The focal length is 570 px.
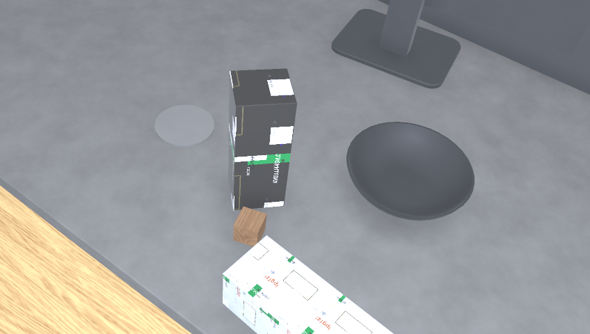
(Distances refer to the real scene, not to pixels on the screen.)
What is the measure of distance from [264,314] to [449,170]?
385 mm

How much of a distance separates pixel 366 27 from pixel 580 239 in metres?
0.551

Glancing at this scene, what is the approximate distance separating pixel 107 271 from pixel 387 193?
96.2 centimetres

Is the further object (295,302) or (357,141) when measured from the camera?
(357,141)

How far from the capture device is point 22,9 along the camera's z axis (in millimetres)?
1059

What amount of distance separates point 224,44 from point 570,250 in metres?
0.671

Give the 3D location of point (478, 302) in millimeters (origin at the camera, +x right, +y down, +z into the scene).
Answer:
(236, 174, 727)

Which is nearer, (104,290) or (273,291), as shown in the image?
(273,291)

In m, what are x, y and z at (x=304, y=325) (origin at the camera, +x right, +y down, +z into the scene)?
(0.010, 0.170, 0.605)

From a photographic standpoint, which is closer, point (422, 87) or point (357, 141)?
point (357, 141)

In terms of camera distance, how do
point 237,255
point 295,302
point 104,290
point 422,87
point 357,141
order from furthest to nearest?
point 104,290
point 422,87
point 357,141
point 237,255
point 295,302

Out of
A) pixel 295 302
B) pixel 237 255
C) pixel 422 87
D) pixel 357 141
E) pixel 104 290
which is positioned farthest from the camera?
pixel 104 290

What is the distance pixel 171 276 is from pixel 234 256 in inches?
3.28

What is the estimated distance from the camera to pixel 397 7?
99.9cm

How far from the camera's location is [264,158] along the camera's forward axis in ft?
2.363

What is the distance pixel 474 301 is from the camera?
72.7cm

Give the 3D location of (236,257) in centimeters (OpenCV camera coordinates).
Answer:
(-7.6, 11.8, 73.8)

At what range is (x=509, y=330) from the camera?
0.705 meters

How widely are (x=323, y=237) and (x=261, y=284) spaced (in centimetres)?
16.2

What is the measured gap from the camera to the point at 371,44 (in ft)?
3.517

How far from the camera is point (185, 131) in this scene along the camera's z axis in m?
0.879

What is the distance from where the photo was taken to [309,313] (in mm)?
616

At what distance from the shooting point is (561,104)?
1.020 m
